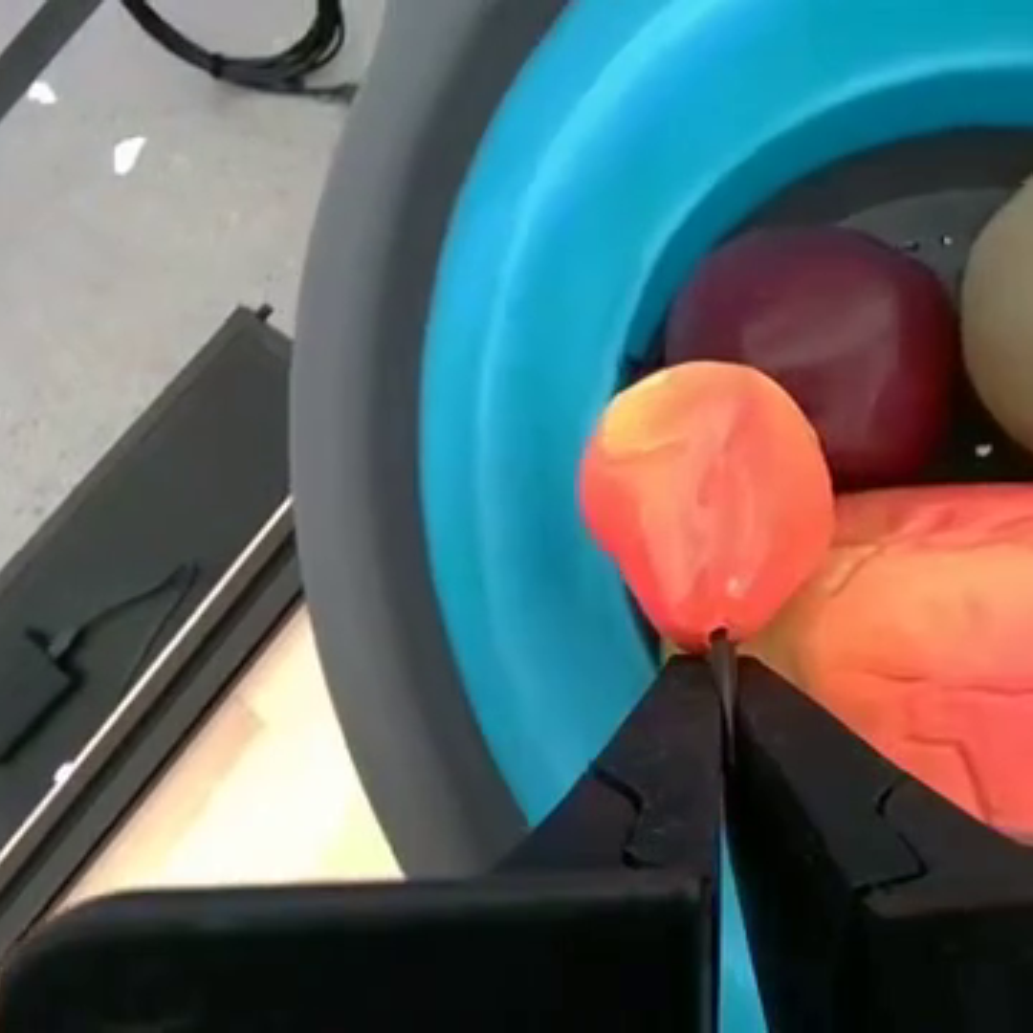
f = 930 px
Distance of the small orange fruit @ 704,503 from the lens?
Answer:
4.1 in, roughly.
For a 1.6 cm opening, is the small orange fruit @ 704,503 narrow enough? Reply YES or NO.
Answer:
NO
